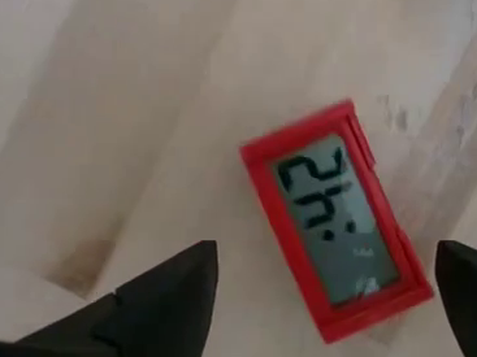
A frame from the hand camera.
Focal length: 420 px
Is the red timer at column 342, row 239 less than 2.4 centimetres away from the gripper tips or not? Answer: Yes.
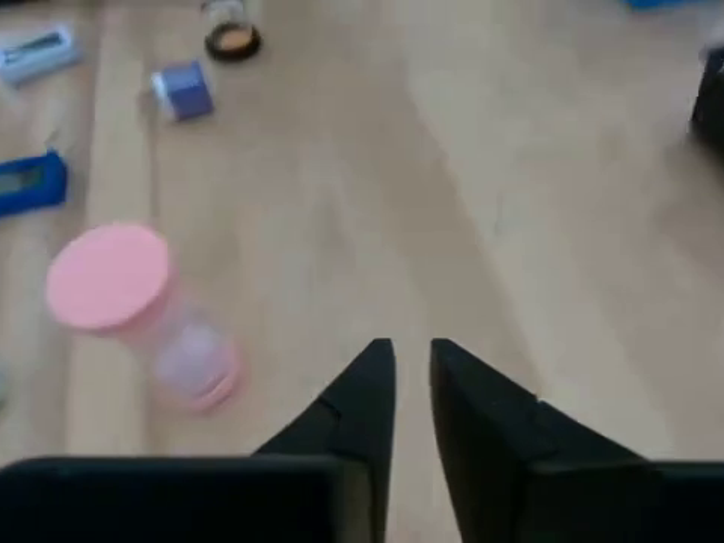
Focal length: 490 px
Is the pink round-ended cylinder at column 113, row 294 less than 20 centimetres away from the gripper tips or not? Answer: Yes.
